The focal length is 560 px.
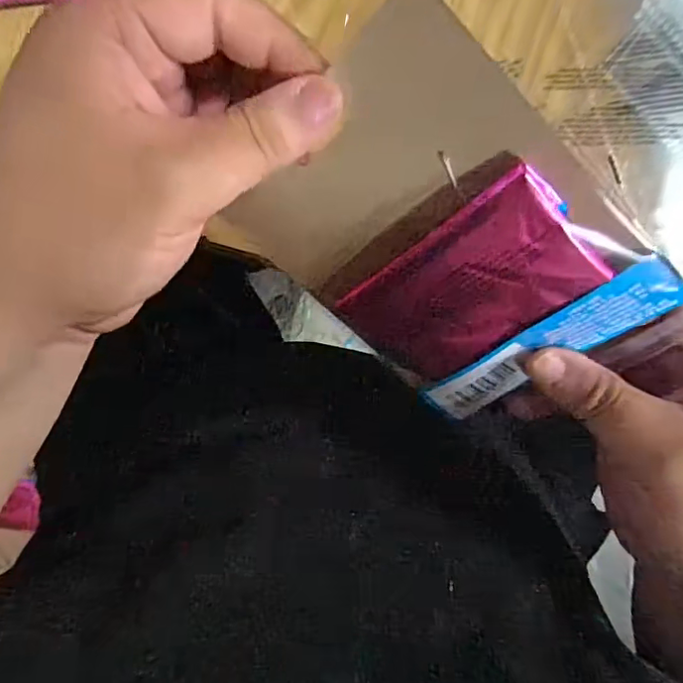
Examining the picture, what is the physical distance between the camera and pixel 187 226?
17.2 centimetres

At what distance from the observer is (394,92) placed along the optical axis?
182mm

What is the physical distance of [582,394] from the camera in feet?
0.741

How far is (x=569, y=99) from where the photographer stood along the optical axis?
28.3 cm

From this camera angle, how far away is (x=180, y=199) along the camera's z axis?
0.549 ft

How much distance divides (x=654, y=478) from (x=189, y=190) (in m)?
0.199

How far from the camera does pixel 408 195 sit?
8.11 inches

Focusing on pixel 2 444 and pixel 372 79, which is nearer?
pixel 372 79

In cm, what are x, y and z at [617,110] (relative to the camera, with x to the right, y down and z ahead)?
(13.8, -11.6, 28.5)

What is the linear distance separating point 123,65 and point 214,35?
3.1cm

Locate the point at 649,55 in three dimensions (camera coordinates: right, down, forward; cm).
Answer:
(15.4, -14.3, 28.5)

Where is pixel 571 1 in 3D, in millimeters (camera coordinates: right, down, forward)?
(114, -169, 282)

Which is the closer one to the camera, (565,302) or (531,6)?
(565,302)

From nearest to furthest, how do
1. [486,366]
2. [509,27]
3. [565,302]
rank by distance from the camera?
[565,302]
[486,366]
[509,27]

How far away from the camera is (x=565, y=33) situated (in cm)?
28.1

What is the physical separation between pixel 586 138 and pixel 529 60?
4.7 cm

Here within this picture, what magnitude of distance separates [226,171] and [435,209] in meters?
0.078

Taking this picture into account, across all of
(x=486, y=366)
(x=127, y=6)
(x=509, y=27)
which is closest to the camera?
(x=127, y=6)

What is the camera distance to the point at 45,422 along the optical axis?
0.247 meters

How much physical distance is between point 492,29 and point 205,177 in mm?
190

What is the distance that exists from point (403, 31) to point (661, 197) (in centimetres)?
19.1

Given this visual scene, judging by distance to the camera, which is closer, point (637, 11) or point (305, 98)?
point (305, 98)

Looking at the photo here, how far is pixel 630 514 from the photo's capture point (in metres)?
0.228
